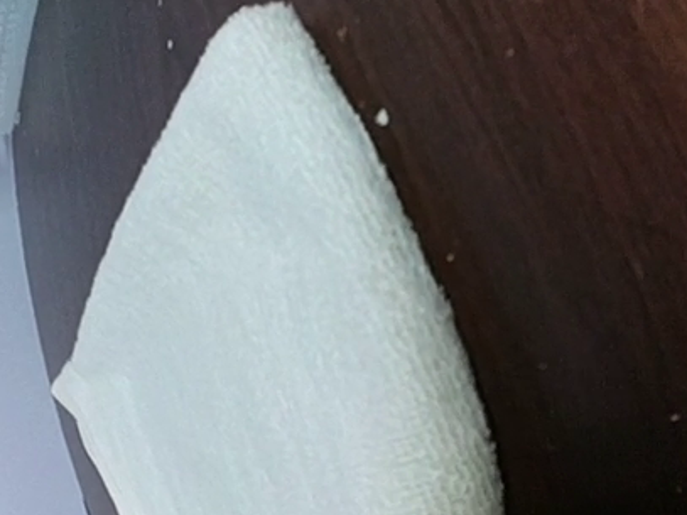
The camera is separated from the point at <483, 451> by 85 millimetres.
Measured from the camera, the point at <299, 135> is 101 millimetres away.
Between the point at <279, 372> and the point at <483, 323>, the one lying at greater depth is the point at <279, 372>.
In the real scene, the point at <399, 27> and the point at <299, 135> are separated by 27 millimetres, point to point.
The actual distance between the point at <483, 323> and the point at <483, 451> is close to 21 millimetres.
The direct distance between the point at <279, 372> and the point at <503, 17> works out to 80 millimetres.
